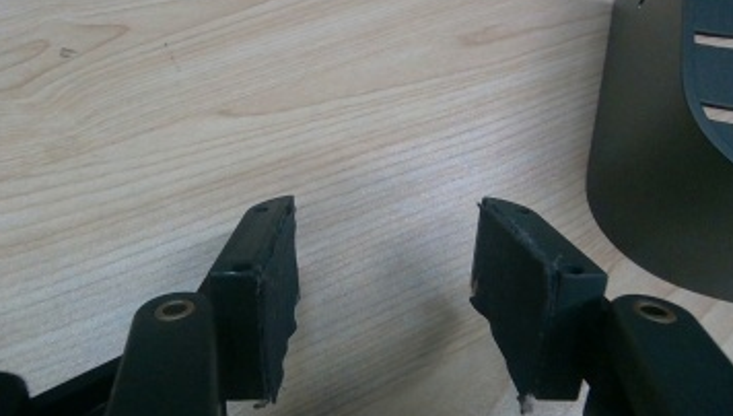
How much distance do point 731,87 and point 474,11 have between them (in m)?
0.096

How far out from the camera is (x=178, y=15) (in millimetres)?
158

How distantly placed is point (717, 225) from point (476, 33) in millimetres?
102

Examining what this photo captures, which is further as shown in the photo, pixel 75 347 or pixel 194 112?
pixel 194 112

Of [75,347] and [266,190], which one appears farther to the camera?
[266,190]

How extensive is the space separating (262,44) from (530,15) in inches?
4.10

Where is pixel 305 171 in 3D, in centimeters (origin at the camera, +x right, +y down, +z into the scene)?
(-1.8, -1.0, 13.0)

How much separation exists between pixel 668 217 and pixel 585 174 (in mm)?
32

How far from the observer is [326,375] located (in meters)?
0.102

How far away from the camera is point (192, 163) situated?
0.127 metres

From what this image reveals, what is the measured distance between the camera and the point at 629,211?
12.3 centimetres

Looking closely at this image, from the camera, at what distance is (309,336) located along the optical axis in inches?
4.18

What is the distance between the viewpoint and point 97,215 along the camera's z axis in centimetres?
11.6

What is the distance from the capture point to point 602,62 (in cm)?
16.9

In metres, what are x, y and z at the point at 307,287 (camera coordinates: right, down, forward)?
(-0.015, 0.020, 0.112)

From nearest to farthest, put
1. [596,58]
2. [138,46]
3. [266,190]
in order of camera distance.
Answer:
[266,190]
[138,46]
[596,58]

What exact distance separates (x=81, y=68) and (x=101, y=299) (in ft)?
0.267

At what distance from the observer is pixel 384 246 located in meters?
0.121

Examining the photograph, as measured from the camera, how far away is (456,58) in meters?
0.162

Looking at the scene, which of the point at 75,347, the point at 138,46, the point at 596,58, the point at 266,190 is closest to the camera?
the point at 75,347

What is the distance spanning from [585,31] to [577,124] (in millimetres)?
50

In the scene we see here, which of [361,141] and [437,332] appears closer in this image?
[437,332]

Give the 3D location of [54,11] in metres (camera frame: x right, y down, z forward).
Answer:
(-0.110, -0.069, 0.153)
